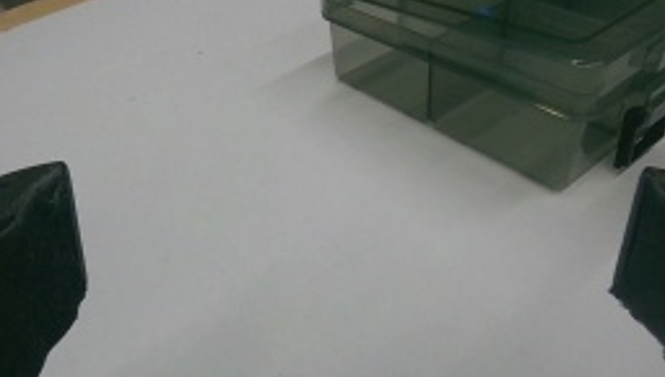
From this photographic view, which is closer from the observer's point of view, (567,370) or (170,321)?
(567,370)

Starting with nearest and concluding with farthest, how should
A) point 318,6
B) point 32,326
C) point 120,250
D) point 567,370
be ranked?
point 32,326 < point 567,370 < point 120,250 < point 318,6

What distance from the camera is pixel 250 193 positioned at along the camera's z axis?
22.0 cm

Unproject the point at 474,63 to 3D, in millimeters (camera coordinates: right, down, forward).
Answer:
(51, -45, 206)

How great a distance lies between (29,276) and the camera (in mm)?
73

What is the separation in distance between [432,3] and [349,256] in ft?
0.353

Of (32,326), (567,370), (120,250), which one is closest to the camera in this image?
(32,326)

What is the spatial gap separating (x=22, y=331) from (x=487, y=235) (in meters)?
0.155

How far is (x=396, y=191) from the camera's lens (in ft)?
0.709

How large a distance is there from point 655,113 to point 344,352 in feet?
0.451

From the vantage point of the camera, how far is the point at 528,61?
189 mm

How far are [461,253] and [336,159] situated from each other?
69 mm

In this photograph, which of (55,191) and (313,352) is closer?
(55,191)

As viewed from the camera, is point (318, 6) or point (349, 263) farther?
point (318, 6)

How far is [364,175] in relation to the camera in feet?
0.735

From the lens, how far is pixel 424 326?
0.168 m

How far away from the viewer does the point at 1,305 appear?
6.8 centimetres

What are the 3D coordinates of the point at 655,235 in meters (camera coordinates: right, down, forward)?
(0.047, 0.007, 0.083)

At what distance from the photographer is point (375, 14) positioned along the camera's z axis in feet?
0.774

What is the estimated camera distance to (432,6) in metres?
0.226

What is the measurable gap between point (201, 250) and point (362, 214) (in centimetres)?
6.0

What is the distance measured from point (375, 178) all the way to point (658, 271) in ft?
0.471

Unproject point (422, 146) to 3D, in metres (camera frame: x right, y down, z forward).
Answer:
(0.037, -0.017, 0.236)
